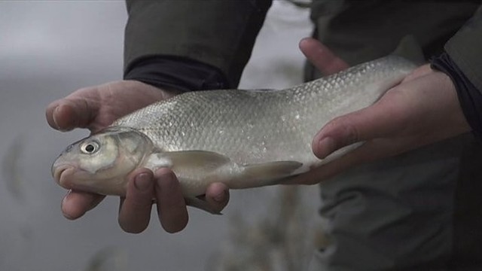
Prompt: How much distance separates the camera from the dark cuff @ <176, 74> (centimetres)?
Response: The dark cuff @ <176, 74> has a depth from the camera of 134.4 centimetres.

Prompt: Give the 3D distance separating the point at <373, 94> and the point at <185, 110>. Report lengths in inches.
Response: The vector from the point at <373, 94> to the point at <185, 110> has a length of 6.4 inches.

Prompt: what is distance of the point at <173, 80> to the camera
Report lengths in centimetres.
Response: The camera sees the point at <173, 80> at a depth of 133.9 centimetres.

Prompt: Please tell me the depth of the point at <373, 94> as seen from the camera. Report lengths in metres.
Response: The distance from the camera to the point at <373, 94> is 1.247 metres.

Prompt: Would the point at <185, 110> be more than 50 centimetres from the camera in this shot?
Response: yes

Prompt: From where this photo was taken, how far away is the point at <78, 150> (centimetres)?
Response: From the viewpoint of this photo, the point at <78, 150> is 118.2 centimetres away.

